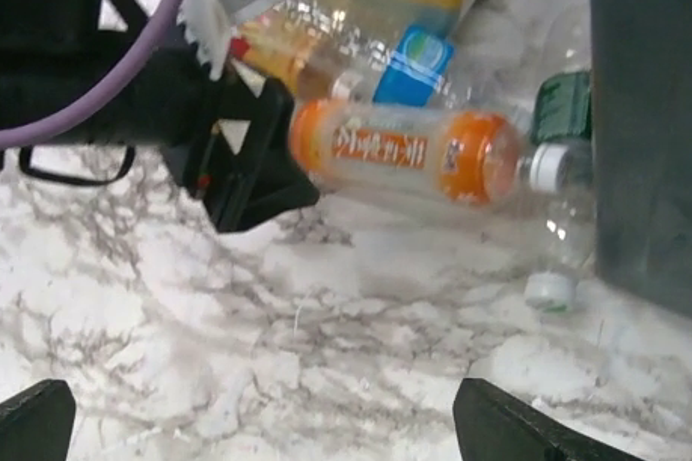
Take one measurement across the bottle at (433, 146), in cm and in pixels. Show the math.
Real size ≈ 5.9 cm
Edge pixels: (428, 196), (438, 110)
Size in pixels = sqrt((438 - 428)^2 + (196 - 110)^2) = 87 px
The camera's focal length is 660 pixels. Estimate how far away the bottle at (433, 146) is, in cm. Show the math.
Distance from the camera = focal length * real size / size in pixels = 660 * 5.9 / 87 = 44.8 cm
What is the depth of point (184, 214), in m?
0.612
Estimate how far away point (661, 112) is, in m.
0.254
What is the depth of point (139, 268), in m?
0.608
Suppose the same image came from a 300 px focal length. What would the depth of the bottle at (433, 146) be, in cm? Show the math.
Distance from the camera = focal length * real size / size in pixels = 300 * 5.9 / 87 = 20.3 cm
